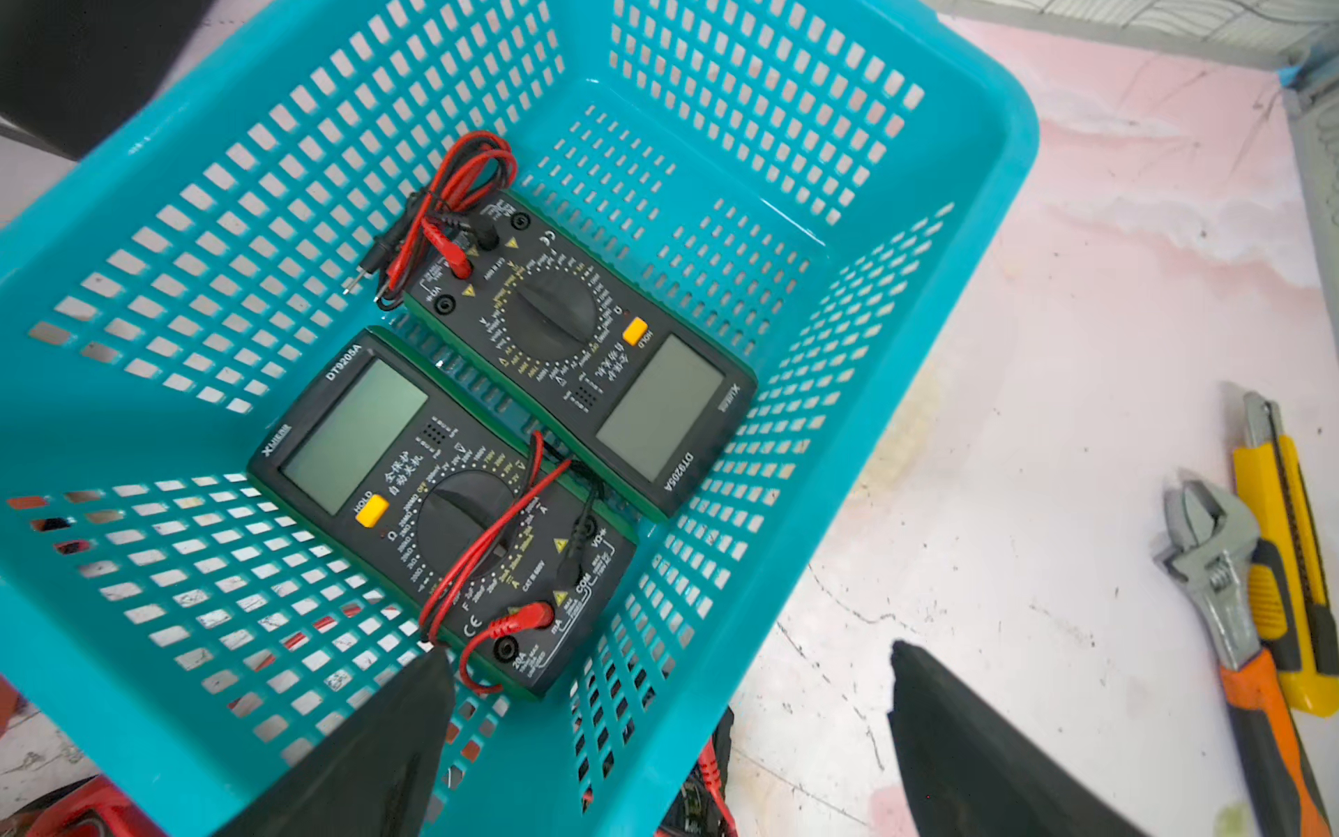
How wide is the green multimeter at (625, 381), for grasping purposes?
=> 7.8 cm.
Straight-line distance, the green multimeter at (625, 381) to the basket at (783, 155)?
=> 15.3 cm.
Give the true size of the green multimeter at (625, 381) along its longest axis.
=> 15.7 cm.
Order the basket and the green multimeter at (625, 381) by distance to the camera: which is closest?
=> The green multimeter.
